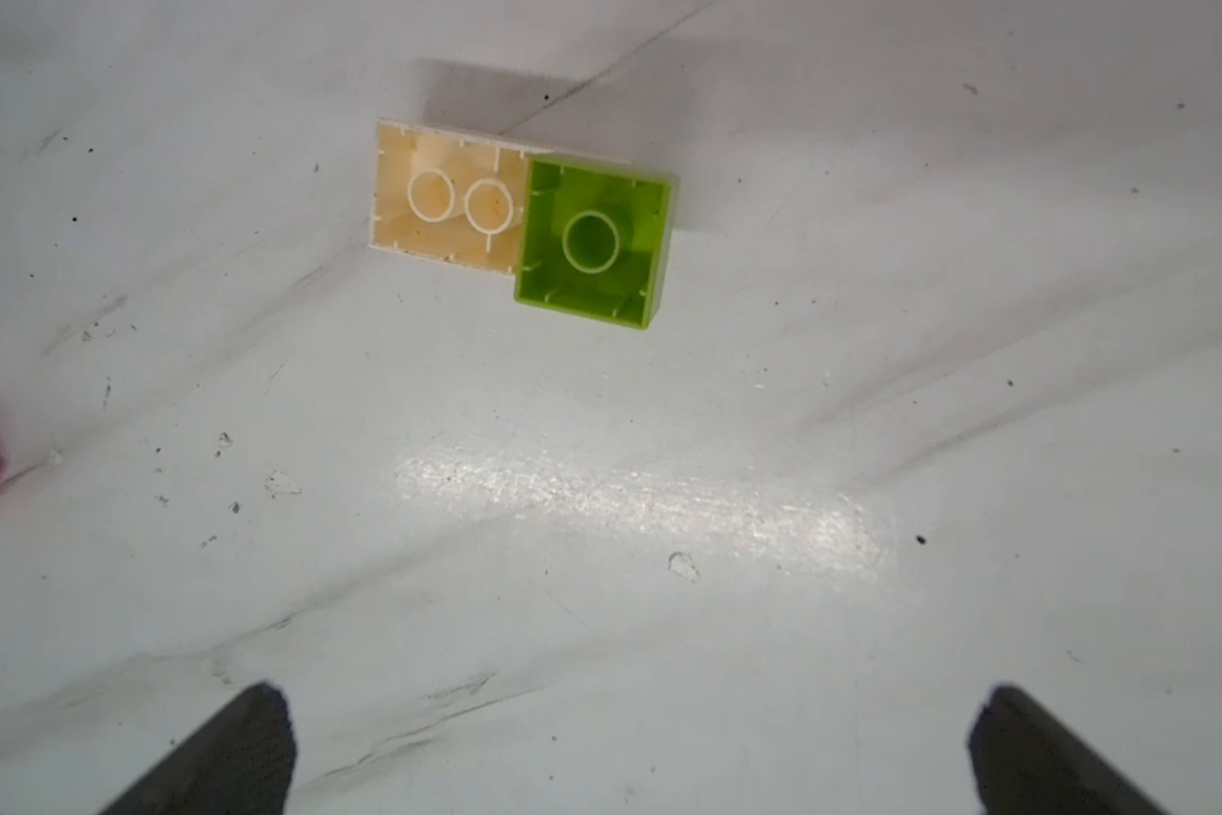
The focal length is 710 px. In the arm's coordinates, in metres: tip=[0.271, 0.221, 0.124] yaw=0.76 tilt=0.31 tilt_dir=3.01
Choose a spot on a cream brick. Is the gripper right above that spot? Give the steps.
Cream brick: pixel (443, 198)
Going straight down, the gripper lands at: (713, 432)
Error right in the image ≈ -0.068 m
Error up in the image ≈ 0.062 m
Image right, in the arm's axes = (cos(yaw), sin(yaw)) = (cos(0.76), sin(0.76)) = (0.725, 0.689)
Image up, in the arm's axes = (-sin(yaw), cos(yaw)) = (-0.689, 0.725)
Move = error right · image right + error up · image up = -0.068 · (0.725, 0.689) + 0.062 · (-0.689, 0.725) = (-0.092, -0.002) m
New position = tip + move = (0.271, 0.221) + (-0.092, -0.002) = (0.179, 0.219) m
Distance to move = √((-0.092)² + (-0.002)²) = 0.092 m
Lined up (within 0.02 m)? 0.092 ≥ 0.02, so no
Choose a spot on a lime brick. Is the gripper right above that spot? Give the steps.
Lime brick: pixel (593, 242)
Going straight down, the gripper lands at: (713, 432)
Error right in the image ≈ -0.025 m
Error up in the image ≈ 0.055 m
Image right, in the arm's axes = (cos(yaw), sin(yaw)) = (cos(0.76), sin(0.76)) = (0.725, 0.689)
Image up, in the arm's axes = (-sin(yaw), cos(yaw)) = (-0.689, 0.725)
Move = error right · image right + error up · image up = -0.025 · (0.725, 0.689) + 0.055 · (-0.689, 0.725) = (-0.056, 0.023) m
New position = tip + move = (0.271, 0.221) + (-0.056, 0.023) = (0.215, 0.244) m
Distance to move = √((-0.056)² + 0.023²) = 0.061 m
Lined up (within 0.02 m)? 0.061 ≥ 0.02, so no
